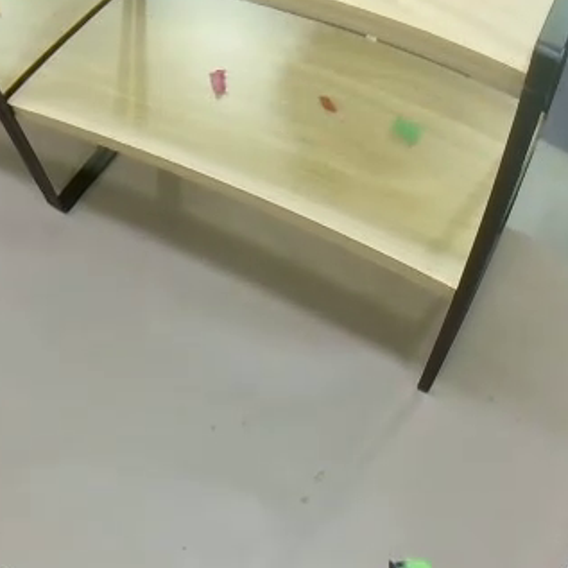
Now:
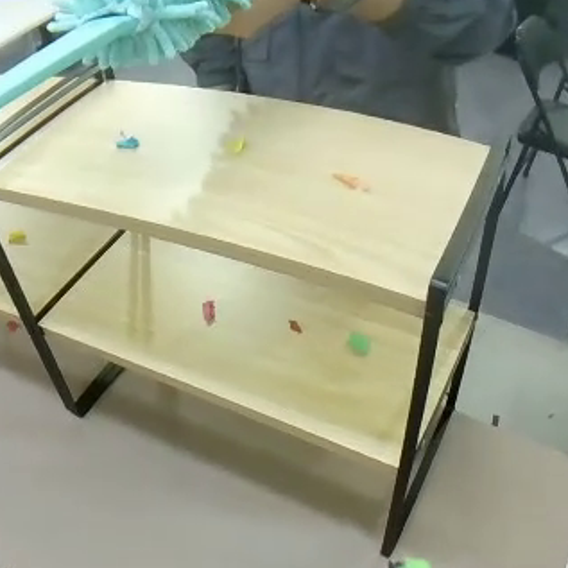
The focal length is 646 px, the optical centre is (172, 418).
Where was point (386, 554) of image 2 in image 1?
[423, 388]
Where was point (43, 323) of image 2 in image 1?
[14, 101]
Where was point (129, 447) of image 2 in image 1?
[122, 246]
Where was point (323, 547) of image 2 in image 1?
[349, 374]
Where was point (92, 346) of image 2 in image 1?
[72, 126]
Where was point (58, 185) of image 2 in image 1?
out of view
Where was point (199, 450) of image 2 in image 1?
[204, 251]
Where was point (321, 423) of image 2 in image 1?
[360, 225]
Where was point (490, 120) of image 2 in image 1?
out of view
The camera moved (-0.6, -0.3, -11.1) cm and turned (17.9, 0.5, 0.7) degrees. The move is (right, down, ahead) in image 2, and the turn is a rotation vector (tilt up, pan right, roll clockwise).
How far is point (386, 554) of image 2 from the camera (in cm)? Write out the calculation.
Same point in image 1: (423, 388)
Lens distortion: too large to triangulate
Depth by eye ≈ 61.0 cm
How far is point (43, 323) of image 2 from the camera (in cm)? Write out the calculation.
Same point in image 1: (14, 101)
Lens distortion: too large to triangulate
Depth by eye ≈ 66.2 cm
